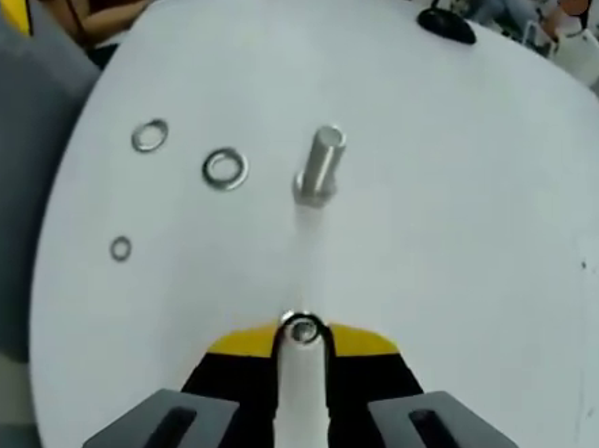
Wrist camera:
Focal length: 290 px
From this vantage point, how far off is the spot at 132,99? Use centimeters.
23.2 centimeters.
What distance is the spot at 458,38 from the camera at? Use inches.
13.1 inches.
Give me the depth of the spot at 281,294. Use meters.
0.189 meters.
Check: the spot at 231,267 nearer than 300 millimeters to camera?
Yes.
